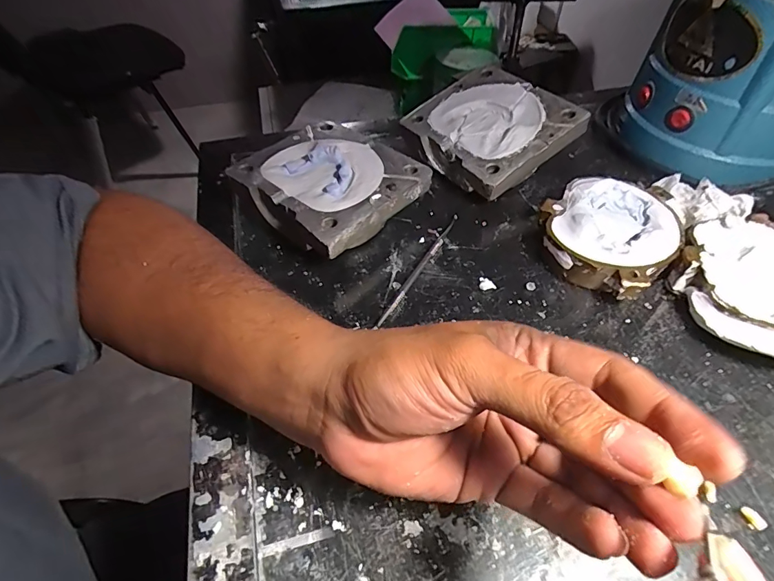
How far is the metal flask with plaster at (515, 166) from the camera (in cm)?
39.3
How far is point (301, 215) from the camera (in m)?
0.334
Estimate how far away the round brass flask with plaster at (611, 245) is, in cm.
32.8
